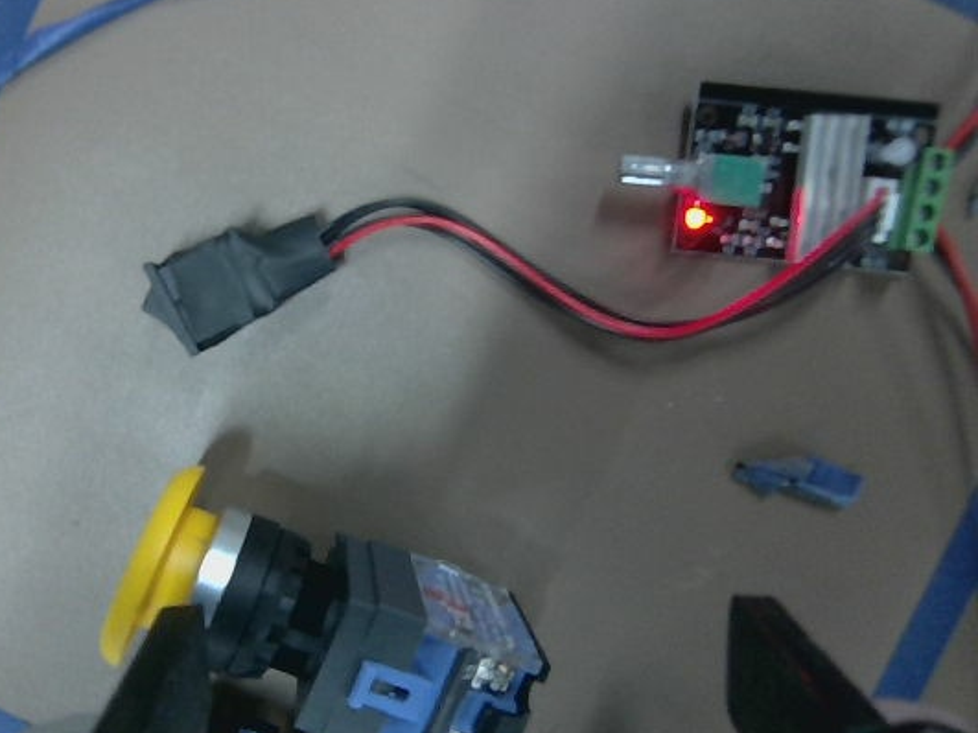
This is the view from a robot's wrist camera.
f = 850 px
With the gripper as reference, the black connector at pixel [218, 284] sits to the left.
Along the gripper's pointing direction, the black connector at pixel [218, 284] lies ahead of the fingertips by 2.0 centimetres.
